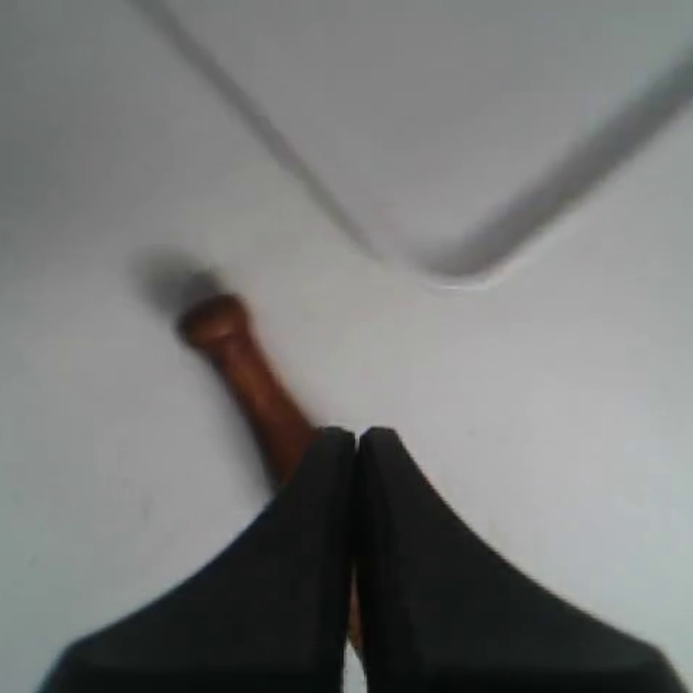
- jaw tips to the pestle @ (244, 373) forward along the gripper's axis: 4.7 in.
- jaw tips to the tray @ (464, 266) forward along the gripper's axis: 5.5 in.
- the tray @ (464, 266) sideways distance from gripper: Right: 1.6 in.
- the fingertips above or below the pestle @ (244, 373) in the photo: Below.
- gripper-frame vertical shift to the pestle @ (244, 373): Down: 1.1 in.
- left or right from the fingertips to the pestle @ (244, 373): Left.
